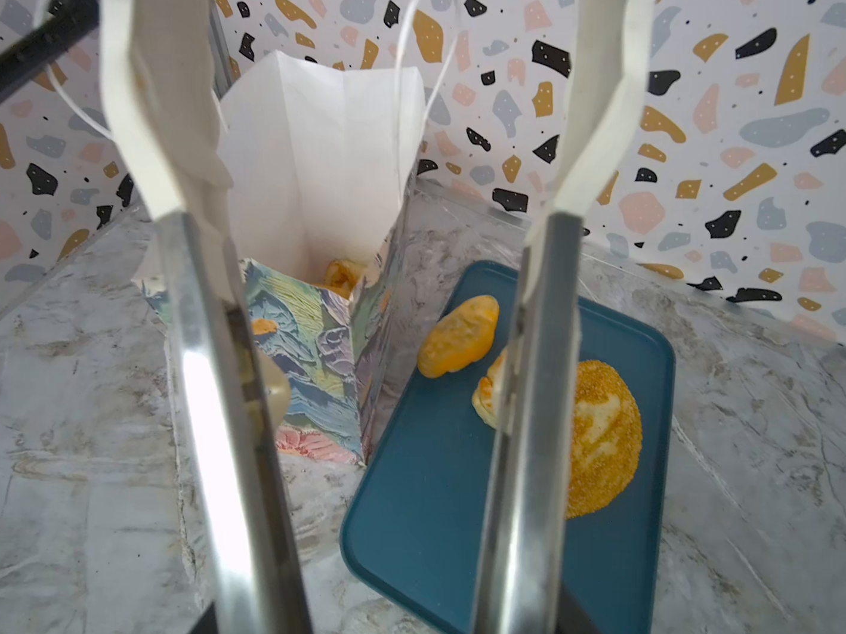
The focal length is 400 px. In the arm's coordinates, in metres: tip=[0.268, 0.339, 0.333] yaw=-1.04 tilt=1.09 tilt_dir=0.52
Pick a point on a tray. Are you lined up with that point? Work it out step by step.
Tray: at (411, 526)
Going straight down, the gripper lands at: (389, 601)
Error right in the image ≈ 0.022 m
Error up in the image ≈ 0.055 m
Image right, in the arm's axes = (cos(yaw), sin(yaw)) = (cos(-1.04), sin(-1.04)) = (0.506, -0.862)
Image up, in the arm's axes = (-sin(yaw), cos(yaw)) = (0.862, 0.506)
Move = error right × image right + error up × image up = 0.022 × (0.506, -0.862) + 0.055 × (0.862, 0.506) = (0.059, 0.009) m
Goal = tip + move = (0.268, 0.339) + (0.059, 0.009) = (0.327, 0.348) m
Distance to move = √(0.059² + 0.009²) = 0.060 m
Lined up (within 0.02 m)? 0.060 ≥ 0.02, so no
